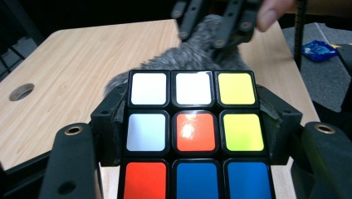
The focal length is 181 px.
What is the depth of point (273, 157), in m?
0.079
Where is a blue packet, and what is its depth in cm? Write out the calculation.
Pixel: (317, 50)
Edge pixels: (306, 56), (331, 46)
Span in the image = sqrt((331 - 306)^2 + (56 - 46)^2) = 27 px
Physical span: about 17.8 cm
Depth = focal length * physical span / span in the image = 181 * 17.8 / 27 = 119.3 cm
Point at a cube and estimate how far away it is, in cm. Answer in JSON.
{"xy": [195, 133], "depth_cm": 8.2}
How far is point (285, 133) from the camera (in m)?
0.075
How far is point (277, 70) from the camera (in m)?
0.292
